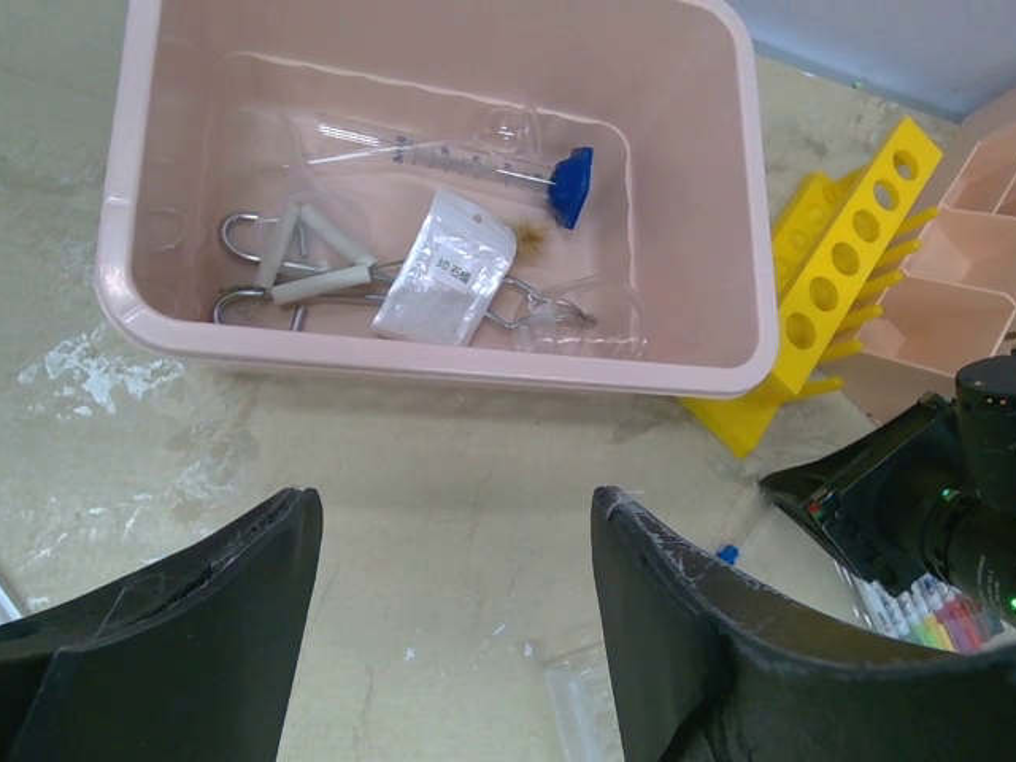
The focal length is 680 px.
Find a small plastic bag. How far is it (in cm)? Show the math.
Pixel: (462, 253)
Opposite edges: (407, 259), (491, 301)
Size in the image = sqrt((491 - 407)^2 + (301 - 259)^2) = 94 px
Physical size: about 5.6 cm
Distance = focal length * physical size / size in the image = 680 * 5.6 / 94 = 40.5 cm
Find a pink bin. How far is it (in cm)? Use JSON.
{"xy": [631, 72], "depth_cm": 39.6}
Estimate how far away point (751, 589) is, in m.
0.089
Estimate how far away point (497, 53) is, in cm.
38.3
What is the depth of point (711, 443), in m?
0.470
